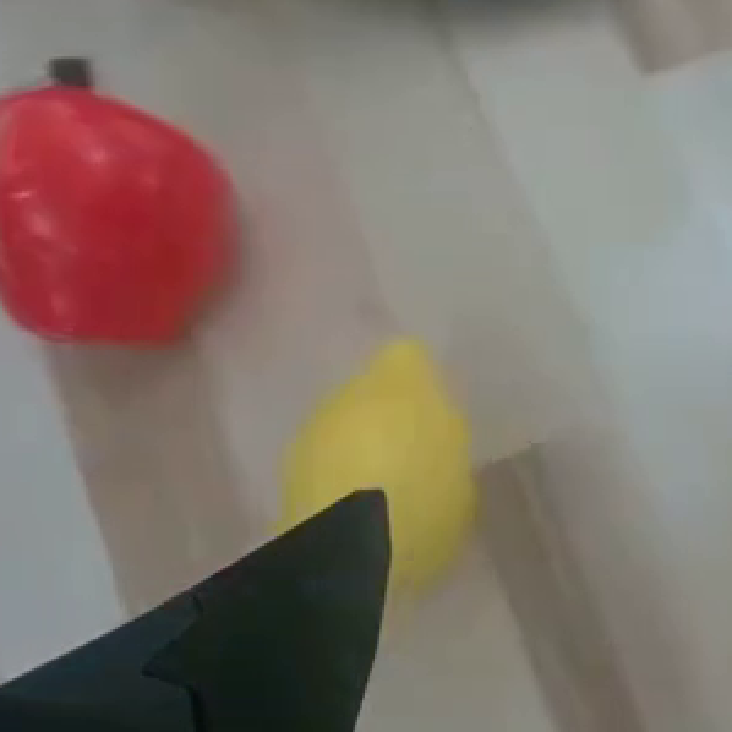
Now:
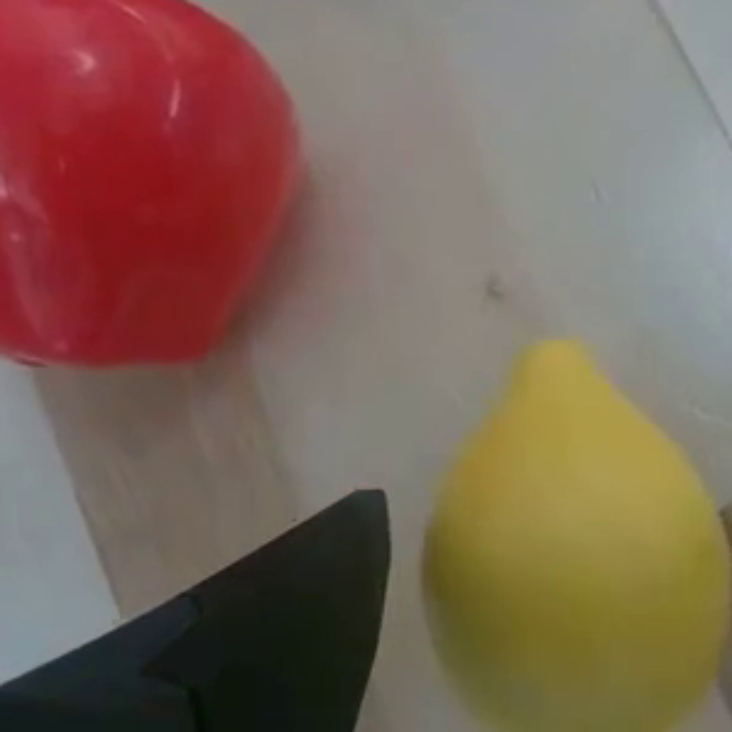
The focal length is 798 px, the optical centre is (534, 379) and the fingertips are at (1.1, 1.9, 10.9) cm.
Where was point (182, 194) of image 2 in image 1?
[154, 238]
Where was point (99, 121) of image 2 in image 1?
[104, 191]
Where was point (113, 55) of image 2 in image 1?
[115, 152]
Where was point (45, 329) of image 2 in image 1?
[65, 317]
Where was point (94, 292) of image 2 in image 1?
[98, 296]
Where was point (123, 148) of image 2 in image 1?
[118, 207]
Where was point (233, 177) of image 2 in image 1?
[187, 228]
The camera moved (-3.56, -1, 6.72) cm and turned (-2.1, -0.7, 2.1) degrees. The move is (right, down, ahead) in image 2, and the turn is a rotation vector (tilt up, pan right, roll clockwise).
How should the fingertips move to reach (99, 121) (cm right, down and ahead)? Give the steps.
Match in image 1: (104, 191)
Lens distortion: small
Corrected for the turn = (104, 191) rotated by (2.1, 0.7, -2.1) degrees = (106, 177)
Shift in y = 177 - 121 = 56 px
Pixels from centre = 177 - 379 = -202 px
Depth = (focal length × move down - pixels from centre × move ahead) / shift = (798 × (-1) - (-202) × 6.72) / 56 = (-798 - (-1357.44)) / 56 = 559.44 / 56 = 10.0 cm
Right of the camera = (x - centre x) × depth / focal length = (99 - 534) × 10.0 / 798 = -5.5 cm
Down from the camera = (y - centre y) × depth / focal length = (121 - 379) × 10.0 / 798 = -3.2 cm
From the fingertips = (right, down, depth) - fingertips = (-5.5, -3.2, 10.0) - (1.1, 1.9, 10.9) = (-6.6, -5.1, -0.9) cm
Would closing now pinch that exact spot? no
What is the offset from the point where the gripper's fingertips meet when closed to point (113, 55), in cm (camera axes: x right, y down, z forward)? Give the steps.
Match in image 1: (115, 152)
Lens distortion: small
Corrected for the turn = (115, 152) rotated by (2.1, 0.7, -2.1) degrees = (114, 137)
Shift in y = 137 - 55 = 82 px
Pixels from centre = 137 - 379 = -242 px
Depth = (focal length × move down - pixels from centre × move ahead) / shift = (798 × (-1) - (-242) × 6.72) / 82 = (-798 - (-1626.24)) / 82 = 828.24 / 82 = 10.1 cm
Right of the camera = (x - centre x) × depth / focal length = (113 - 534) × 10.1 / 798 = -5.3 cm
Down from the camera = (y - centre y) × depth / focal length = (55 - 379) × 10.1 / 798 = -4.1 cm
From the fingertips = (right, down, depth) - fingertips = (-5.3, -4.1, 10.1) - (1.1, 1.9, 10.9) = (-6.4, -6.0, -0.8) cm
Would closing now pinch that exact spot? no
